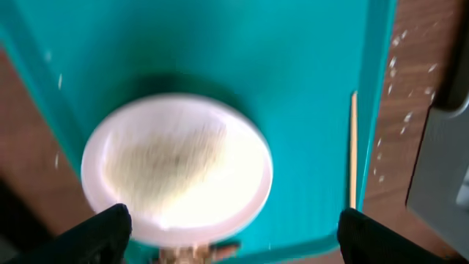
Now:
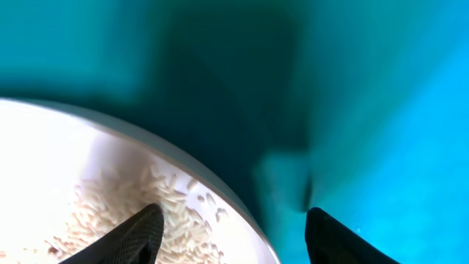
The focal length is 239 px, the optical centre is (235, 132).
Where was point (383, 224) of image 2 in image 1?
[305, 154]
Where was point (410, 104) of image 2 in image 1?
[313, 107]
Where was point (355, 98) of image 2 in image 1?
[295, 104]
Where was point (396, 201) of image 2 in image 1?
[309, 144]
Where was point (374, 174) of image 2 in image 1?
[301, 133]
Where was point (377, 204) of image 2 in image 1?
[302, 146]
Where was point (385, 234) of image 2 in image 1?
[305, 159]
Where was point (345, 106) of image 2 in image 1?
[292, 107]
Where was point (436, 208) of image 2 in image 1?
[323, 148]
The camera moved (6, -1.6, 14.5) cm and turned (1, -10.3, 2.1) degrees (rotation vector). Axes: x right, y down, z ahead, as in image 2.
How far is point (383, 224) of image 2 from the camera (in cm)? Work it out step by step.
In image 1: (305, 154)
Lens distortion: small
Corrected for the turn = (305, 154) rotated by (-1, 10.3, -2.1) degrees = (356, 156)
Disparity in y = 156 − 224 = -68 px
Pixels from centre = 156 − 132 = 24 px
Depth = (focal length × move down − pixels from centre × move ahead) / disparity = (239 × (-1.6) − 24 × 14.5) / (-68) = (-382.4 − 348) / (-68) = -730.4 / (-68) = 10.7 cm
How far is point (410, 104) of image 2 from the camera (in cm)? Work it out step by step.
In image 1: (313, 107)
Lens distortion: small
Corrected for the turn = (313, 107) rotated by (-1, 10.3, -2.1) degrees = (363, 106)
Disparity in x = 363 − 410 = -47 px
Pixels from centre = 363 − 235 = 128 px
Depth = (focal length × move right − pixels from centre × move ahead) / disparity = (239 × 6 − 128 × 14.5) / (-47) = (1434 − 1856) / (-47) = -422 / (-47) = 9.0 cm
